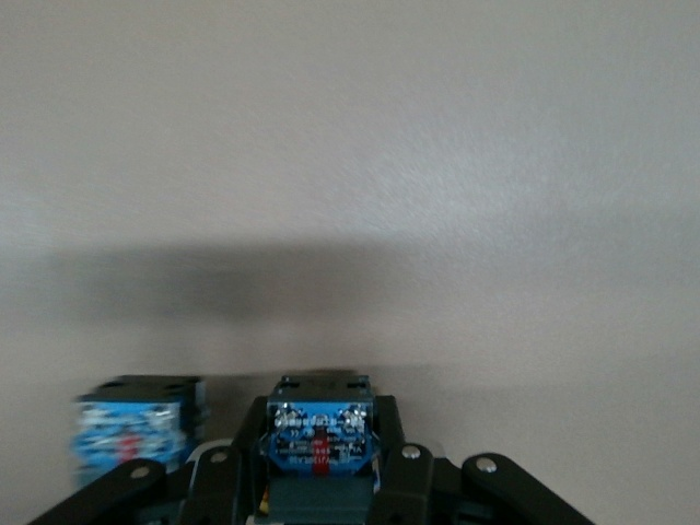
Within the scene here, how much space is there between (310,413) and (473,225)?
9.0 cm

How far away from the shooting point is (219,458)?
11.4 cm

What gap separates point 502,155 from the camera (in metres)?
0.159

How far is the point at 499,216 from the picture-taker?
0.527 feet

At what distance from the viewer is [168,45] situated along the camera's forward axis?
15.5 centimetres

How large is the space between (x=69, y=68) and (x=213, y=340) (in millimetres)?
115

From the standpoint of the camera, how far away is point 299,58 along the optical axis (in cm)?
15.6

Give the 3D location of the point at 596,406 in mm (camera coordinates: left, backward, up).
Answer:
(-96, -166, -56)

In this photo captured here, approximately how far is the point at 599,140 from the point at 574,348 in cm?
8.0

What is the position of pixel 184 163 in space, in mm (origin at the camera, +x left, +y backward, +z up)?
(63, -158, 38)

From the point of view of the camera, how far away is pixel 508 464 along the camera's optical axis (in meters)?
0.108

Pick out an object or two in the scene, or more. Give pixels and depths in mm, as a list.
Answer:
- red button (319,438): 134 mm

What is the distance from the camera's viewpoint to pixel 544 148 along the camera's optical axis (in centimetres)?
15.9

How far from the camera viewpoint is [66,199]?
15.9 centimetres

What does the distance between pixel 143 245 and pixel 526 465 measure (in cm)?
17.2
